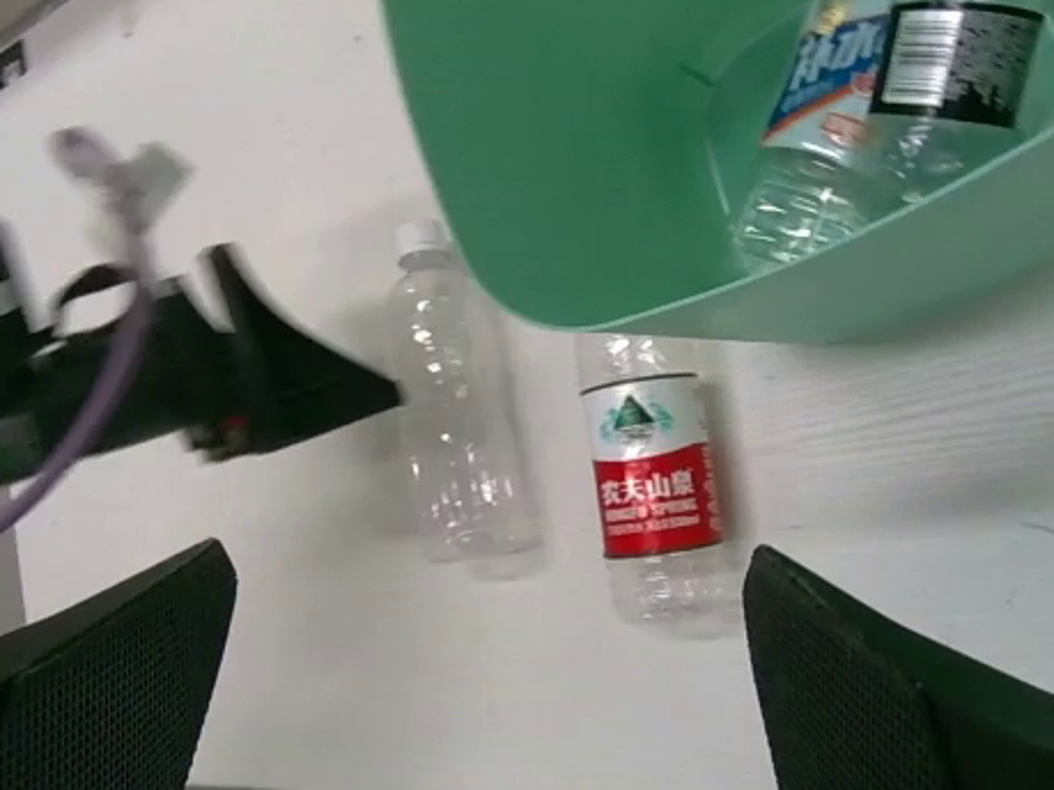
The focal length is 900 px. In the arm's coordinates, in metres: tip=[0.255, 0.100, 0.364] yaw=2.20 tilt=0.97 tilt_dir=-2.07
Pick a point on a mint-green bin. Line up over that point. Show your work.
Mint-green bin: at (547, 122)
Where the gripper would land: (888, 463)
Error right in the image ≈ -0.086 m
Error up in the image ≈ 0.130 m
Image right, in the arm's axes = (cos(yaw), sin(yaw)) = (cos(2.20), sin(2.20)) = (-0.589, 0.808)
Image up, in the arm's axes = (-sin(yaw), cos(yaw)) = (-0.808, -0.589)
Move = error right * image right + error up * image up = -0.086 * (-0.589, 0.808) + 0.130 * (-0.808, -0.589) = (-0.054, -0.146) m
Target = tip + move = (0.255, 0.100) + (-0.054, -0.146) = (0.201, -0.046) m
Distance to move = sqrt((-0.054)^2 + (-0.146)^2) = 0.156 m
Lined up to begin with (within 0.02 m)? 0.156 >= 0.02, so no
